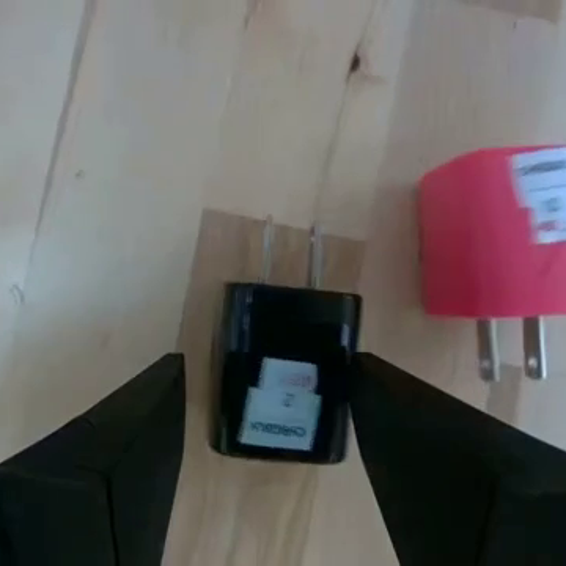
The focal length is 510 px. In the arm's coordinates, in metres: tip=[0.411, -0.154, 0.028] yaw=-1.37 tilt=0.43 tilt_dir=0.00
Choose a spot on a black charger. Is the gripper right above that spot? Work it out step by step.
Black charger: pixel (291, 370)
Going straight down, the gripper lands at: (271, 375)
Gap right in the picture: about 0.004 m
Gap up in the picture: about 0.000 m
Picture right, in the arm's axes = (cos(yaw), sin(yaw)) = (cos(-1.37), sin(-1.37)) = (0.199, -0.980)
Picture up, in the arm's axes = (-sin(yaw), cos(yaw)) = (0.980, 0.199)
Move = gap right * picture right + gap up * picture up = 0.004 * (0.199, -0.980) + 0.000 * (0.980, 0.199) = (0.001, -0.004) m
Target = tip + move = (0.411, -0.154) + (0.001, -0.004) = (0.412, -0.158) m
Length of the move = sqrt(0.001^2 + (-0.004)^2) = 0.004 m
Lined up (within 0.02 m)? 0.004 < 0.02, so yes
